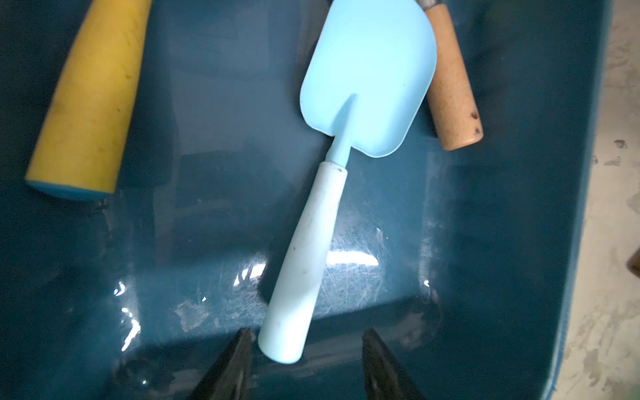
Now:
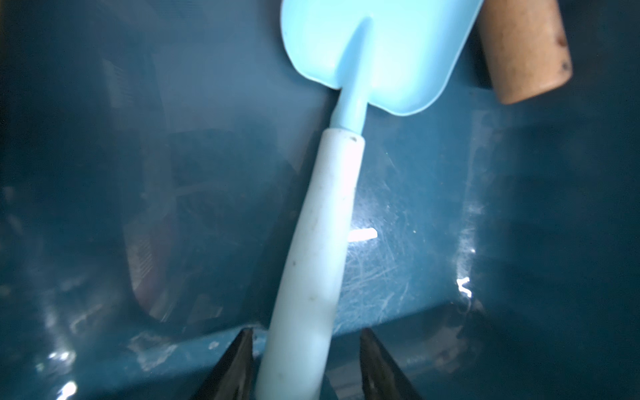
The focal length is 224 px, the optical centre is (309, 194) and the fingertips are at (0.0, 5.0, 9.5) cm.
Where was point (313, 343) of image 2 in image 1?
[303, 302]
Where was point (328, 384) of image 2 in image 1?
[319, 350]
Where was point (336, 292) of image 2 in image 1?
[322, 269]
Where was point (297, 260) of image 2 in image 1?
[296, 246]
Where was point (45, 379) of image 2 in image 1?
[119, 329]
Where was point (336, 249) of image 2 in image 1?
[324, 240]
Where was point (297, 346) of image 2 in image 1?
[291, 304]
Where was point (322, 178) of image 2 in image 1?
[317, 193]
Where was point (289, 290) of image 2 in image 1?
[289, 265]
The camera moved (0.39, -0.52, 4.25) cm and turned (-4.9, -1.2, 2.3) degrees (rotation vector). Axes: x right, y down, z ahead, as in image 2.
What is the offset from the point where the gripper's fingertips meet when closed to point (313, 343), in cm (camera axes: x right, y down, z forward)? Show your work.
Match in image 1: (303, 302)
Lens distortion: small
Corrected for the turn = (303, 302) rotated by (4.9, 1.2, -2.3) degrees = (312, 279)
Shift in y = 279 - 343 = -64 px
Pixels from centre = 279 - 194 = 85 px
Depth = (focal length * move down - pixels from centre * move ahead) / shift = (224 * (-0.52) - 85 * 4.25) / (-64) = (-116.48 - 361.25) / (-64) = -477.73 / (-64) = 7.5 cm
Right of the camera ≈ 0.1 cm
Down from the camera ≈ 4.7 cm
Offset = (right, down, depth) - fingertips = (0.1, 4.7, 7.5) - (0.0, 5.0, 9.5) = (0.1, -0.3, -2.0) cm
Would closing now pinch that exact spot? maybe
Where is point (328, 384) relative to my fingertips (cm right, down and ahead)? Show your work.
Match in image 1: (319, 350)
Lens distortion: small
Corrected for the turn = (319, 350) rotated by (4.9, 1.2, -2.3) degrees = (329, 323)
Shift in y = 323 - 384 = -61 px
Pixels from centre = 323 - 194 = 129 px
Depth = (focal length * move down - pixels from centre * move ahead) / shift = (224 * (-0.52) - 129 * 4.25) / (-61) = (-116.48 - 548.25) / (-61) = -664.73 / (-61) = 10.9 cm
Right of the camera ≈ 0.9 cm
Down from the camera ≈ 8.7 cm
Offset = (right, down, depth) - fingertips = (0.9, 8.7, 10.9) - (0.0, 5.0, 9.5) = (0.9, 3.7, 1.4) cm
Would closing now pinch that exact spot? no
